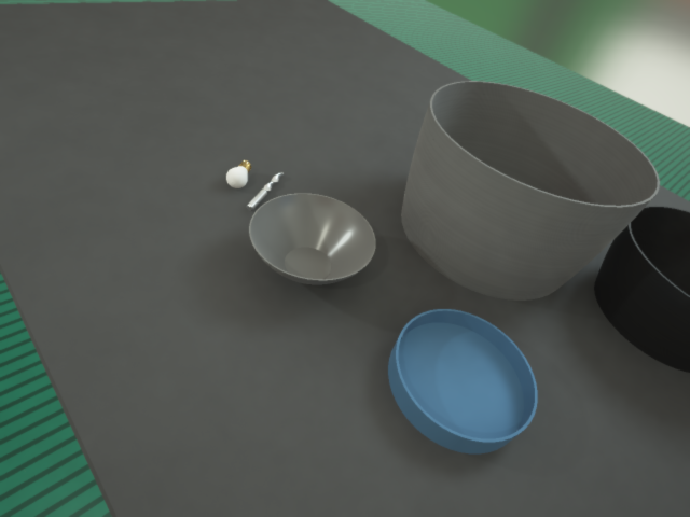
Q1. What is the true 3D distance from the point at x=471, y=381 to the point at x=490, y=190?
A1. 15 centimetres.

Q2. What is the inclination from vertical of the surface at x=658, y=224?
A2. 8°.

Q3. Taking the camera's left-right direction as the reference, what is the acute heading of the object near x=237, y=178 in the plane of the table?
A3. 77°.

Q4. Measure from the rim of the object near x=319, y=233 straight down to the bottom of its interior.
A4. 4 centimetres.

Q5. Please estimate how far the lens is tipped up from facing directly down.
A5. 46°.

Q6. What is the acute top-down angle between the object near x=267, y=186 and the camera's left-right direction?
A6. 70°.

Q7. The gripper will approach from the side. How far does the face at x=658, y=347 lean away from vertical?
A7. 16°.

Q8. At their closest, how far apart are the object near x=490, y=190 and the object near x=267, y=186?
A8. 13 centimetres.

